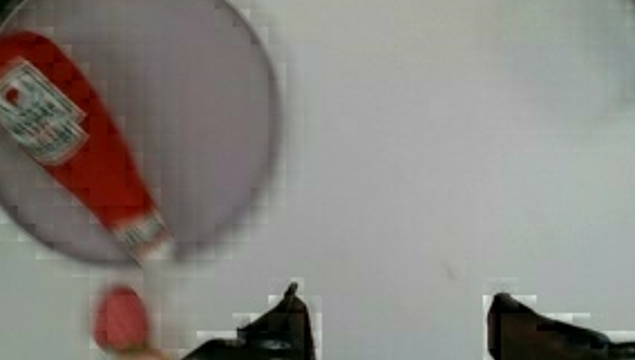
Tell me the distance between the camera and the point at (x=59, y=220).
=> About 43.6 cm.
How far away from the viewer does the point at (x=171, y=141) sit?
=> About 43.8 cm.
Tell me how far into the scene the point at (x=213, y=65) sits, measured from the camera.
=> About 44.1 cm.
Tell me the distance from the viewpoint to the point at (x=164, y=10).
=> About 43.7 cm.
